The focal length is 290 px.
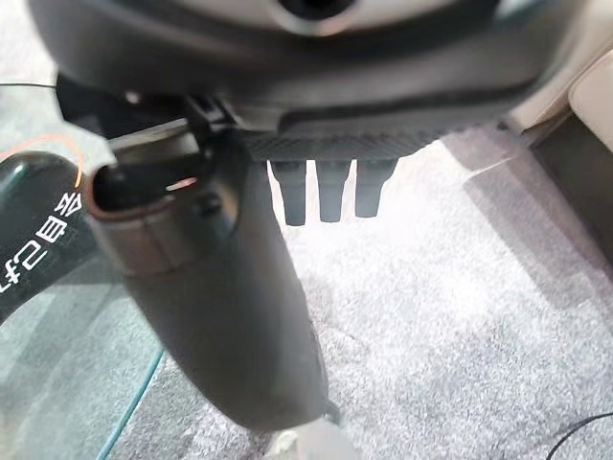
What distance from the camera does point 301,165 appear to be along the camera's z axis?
0.103 meters

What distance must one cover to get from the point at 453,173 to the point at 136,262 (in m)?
0.746

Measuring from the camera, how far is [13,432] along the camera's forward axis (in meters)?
0.519

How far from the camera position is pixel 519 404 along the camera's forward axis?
507 mm

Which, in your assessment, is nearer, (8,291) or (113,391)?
(8,291)

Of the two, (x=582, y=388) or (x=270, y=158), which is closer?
(x=270, y=158)

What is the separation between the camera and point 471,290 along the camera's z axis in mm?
578

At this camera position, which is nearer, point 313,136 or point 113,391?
point 313,136

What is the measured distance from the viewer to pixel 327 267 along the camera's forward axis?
608mm

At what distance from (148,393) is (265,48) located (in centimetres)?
64.8

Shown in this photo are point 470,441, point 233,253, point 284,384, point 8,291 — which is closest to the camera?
point 233,253

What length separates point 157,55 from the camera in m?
0.046

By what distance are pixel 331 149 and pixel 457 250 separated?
624 millimetres

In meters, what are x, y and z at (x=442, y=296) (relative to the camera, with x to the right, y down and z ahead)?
(0.273, 0.118, 0.577)

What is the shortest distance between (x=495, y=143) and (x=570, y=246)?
286mm

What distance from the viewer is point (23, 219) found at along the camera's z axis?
29.1cm

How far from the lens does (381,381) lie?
0.530 metres

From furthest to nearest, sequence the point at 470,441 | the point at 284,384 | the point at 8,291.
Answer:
the point at 470,441 → the point at 8,291 → the point at 284,384

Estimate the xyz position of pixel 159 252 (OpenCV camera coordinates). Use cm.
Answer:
(-2.9, 0.3, 5.7)

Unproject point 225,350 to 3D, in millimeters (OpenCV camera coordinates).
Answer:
(-20, 28, 72)

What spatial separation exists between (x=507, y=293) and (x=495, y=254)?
0.082 metres

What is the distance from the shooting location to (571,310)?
21.84 inches
